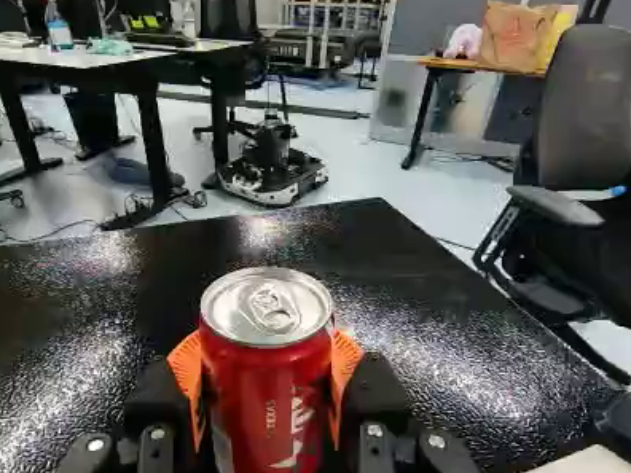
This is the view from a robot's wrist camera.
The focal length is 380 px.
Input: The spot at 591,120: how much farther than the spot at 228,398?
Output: The spot at 591,120 is 108.4 cm farther back.
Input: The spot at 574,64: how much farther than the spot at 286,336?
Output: The spot at 574,64 is 102.3 cm farther back.
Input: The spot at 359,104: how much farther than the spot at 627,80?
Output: The spot at 359,104 is 341.2 cm farther back.
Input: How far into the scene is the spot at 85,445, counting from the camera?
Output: Somewhere near 10.6 cm.
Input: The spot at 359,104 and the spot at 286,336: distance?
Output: Estimated: 478.8 cm.
